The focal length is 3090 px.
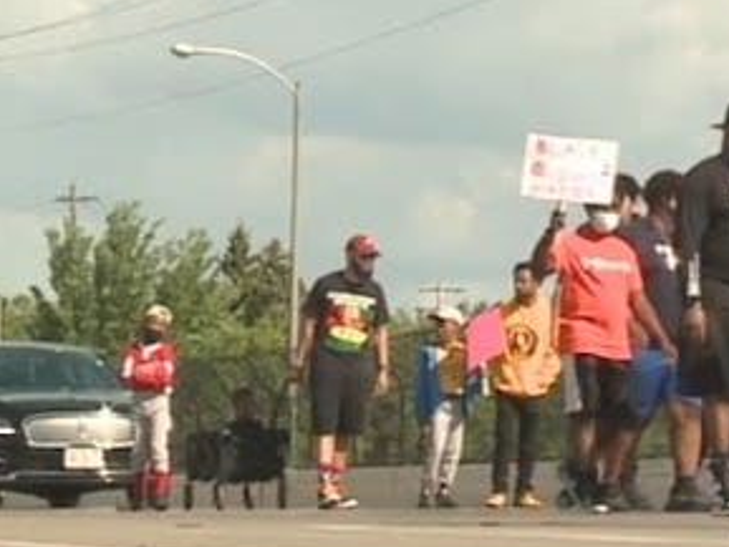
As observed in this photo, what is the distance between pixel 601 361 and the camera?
55.7 ft

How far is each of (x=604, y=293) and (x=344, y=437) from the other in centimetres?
397

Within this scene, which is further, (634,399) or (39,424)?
(39,424)

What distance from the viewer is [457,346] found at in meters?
21.3

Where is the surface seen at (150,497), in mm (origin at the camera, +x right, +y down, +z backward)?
(-1735, 1820, -25243)

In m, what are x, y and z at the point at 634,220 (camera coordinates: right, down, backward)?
(1.51, -0.30, -17.27)

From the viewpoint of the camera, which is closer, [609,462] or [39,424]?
[609,462]

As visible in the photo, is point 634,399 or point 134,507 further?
point 134,507

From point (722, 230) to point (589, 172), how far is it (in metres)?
13.6

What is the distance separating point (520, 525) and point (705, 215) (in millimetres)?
2632

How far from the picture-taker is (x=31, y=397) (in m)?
26.5

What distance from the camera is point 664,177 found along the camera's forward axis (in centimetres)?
1708

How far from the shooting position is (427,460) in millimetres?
21141

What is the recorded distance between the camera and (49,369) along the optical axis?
2734cm

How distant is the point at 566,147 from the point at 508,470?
1054 centimetres

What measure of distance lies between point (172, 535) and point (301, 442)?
34.9 metres

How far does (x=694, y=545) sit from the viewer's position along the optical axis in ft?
34.9

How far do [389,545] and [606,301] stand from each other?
5659 millimetres

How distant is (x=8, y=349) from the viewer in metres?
27.5

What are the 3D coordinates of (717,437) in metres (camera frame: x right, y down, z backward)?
(1.82, 0.85, -15.92)

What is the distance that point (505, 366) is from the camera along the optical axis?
61.4 ft
